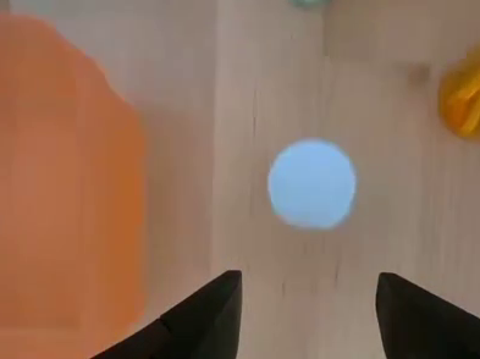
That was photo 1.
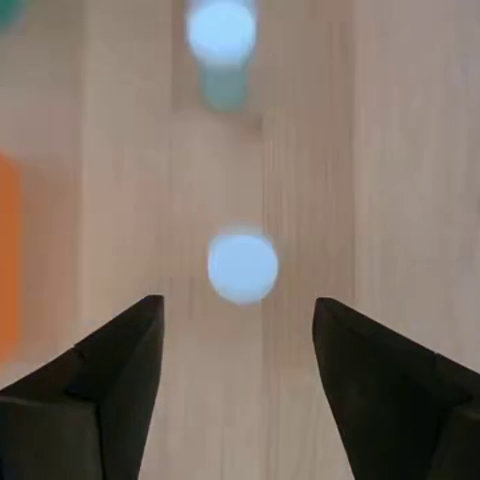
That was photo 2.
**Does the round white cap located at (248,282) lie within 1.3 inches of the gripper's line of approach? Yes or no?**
Yes.

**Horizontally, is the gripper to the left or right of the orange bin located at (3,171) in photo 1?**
Right.

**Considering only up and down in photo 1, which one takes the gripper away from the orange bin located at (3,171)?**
Down.

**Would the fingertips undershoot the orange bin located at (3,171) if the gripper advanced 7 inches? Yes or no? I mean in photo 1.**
No.

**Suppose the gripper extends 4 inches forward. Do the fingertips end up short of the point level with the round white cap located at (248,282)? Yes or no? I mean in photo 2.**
No.

